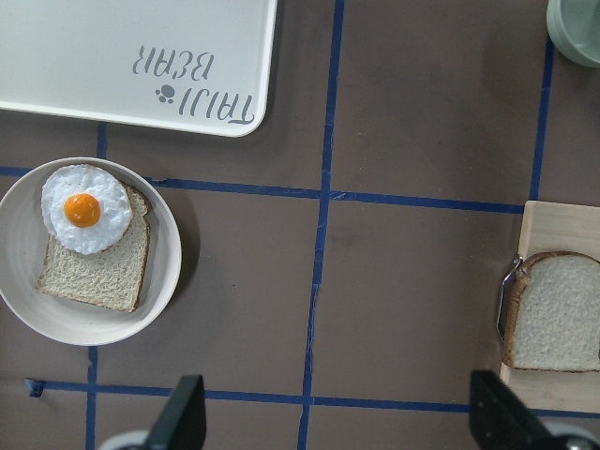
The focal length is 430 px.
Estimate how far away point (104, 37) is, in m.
0.458
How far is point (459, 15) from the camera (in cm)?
47.1
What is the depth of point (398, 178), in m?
0.486
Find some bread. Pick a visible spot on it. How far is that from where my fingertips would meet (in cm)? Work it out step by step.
Where the fingertips would meet: at (334, 385), depth ≈ 16.0 cm
Bread: at (553, 321), depth ≈ 47.8 cm
Ahead = object depth − fingertip depth = 47.8 − 16.0 = 31.8 cm
Right of the fingertips ≈ 26.3 cm
Down from the fingertips ≈ 4.9 cm
Straight-line distance = √(ahead² + right² + down²) = √(31.8² + 26.3² + 4.9²) = 41.6 cm
